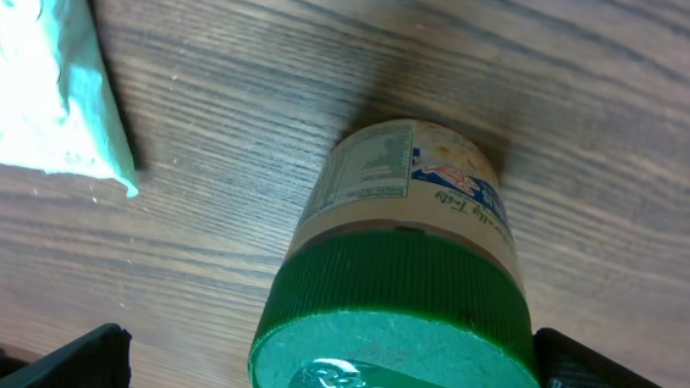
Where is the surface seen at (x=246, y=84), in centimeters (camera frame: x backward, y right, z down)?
(-14.1, -3.5, -3.9)

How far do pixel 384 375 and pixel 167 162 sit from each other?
129 millimetres

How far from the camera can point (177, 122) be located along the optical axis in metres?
0.15

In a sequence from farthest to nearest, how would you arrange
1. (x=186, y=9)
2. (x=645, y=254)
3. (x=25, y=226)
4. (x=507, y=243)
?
(x=25, y=226), (x=645, y=254), (x=186, y=9), (x=507, y=243)

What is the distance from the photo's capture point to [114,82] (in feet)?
0.49

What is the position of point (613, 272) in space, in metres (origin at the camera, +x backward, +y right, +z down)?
(-0.161, 0.109, 0.032)

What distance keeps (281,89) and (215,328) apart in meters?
0.16

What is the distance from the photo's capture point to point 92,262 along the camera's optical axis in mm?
219

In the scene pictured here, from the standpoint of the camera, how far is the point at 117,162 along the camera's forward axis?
152mm

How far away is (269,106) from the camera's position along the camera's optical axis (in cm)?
14.4

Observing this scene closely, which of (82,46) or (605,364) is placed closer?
(605,364)

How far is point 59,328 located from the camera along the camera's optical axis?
271mm

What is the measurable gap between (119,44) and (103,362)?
0.11 metres

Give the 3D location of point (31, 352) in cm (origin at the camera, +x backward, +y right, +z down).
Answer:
(-30.2, -24.7, 12.5)

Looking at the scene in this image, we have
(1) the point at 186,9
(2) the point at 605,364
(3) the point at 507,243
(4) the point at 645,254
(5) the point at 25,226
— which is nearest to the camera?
(2) the point at 605,364

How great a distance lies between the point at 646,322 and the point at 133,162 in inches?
9.12

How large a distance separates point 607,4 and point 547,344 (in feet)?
0.30

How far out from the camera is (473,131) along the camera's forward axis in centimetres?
13.6

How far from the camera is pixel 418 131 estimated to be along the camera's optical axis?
0.423ft

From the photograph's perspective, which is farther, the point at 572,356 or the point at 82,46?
the point at 82,46

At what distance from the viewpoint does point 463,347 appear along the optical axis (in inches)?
3.04

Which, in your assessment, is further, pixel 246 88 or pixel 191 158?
pixel 191 158

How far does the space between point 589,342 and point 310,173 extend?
15.4cm
